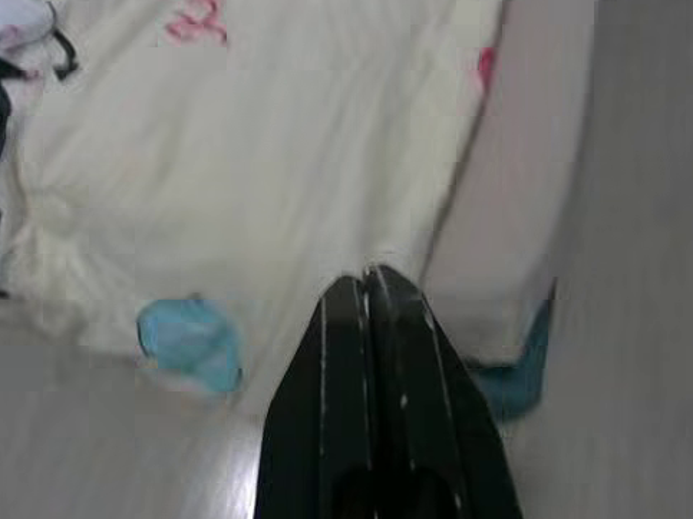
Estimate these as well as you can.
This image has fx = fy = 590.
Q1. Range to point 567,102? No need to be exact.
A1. 48cm

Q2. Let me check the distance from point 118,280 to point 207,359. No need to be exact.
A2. 9cm

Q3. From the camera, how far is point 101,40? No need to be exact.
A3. 43cm

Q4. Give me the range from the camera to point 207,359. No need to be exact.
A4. 46cm

